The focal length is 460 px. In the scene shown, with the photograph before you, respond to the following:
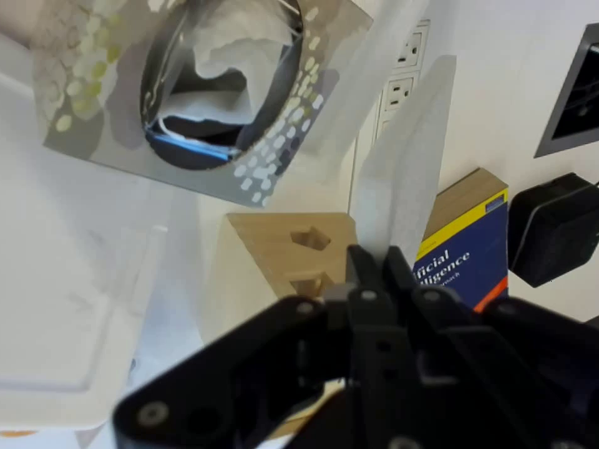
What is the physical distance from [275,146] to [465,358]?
0.158 m

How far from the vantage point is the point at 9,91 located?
0.267 meters

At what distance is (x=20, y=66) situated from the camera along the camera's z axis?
0.263 meters

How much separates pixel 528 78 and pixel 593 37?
0.299 ft

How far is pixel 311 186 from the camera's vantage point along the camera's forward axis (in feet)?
1.429

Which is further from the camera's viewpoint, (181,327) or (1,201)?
(181,327)

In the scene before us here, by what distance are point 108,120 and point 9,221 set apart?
0.168 meters

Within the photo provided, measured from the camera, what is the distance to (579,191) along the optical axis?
0.633m

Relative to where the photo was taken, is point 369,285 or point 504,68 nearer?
point 369,285

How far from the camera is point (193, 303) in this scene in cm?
45.1

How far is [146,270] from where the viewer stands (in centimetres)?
31.7

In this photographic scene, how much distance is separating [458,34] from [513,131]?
175 mm

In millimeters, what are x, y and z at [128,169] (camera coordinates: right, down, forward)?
(-77, -25, 204)

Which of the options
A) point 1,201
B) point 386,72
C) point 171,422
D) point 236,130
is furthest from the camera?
point 386,72

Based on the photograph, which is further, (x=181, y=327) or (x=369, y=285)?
(x=181, y=327)

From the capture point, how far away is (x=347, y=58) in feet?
0.740

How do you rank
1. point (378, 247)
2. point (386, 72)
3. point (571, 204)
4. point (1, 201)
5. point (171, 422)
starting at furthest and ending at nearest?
point (571, 204) > point (386, 72) > point (1, 201) > point (378, 247) > point (171, 422)

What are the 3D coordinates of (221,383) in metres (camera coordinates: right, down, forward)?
(-0.016, 0.032, 0.092)

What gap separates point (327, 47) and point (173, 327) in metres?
0.335

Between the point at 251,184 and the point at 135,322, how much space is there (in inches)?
5.86

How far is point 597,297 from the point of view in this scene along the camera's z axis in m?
1.016

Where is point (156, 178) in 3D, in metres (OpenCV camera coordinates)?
(-0.067, -0.022, 0.212)

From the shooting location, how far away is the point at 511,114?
1.734 feet
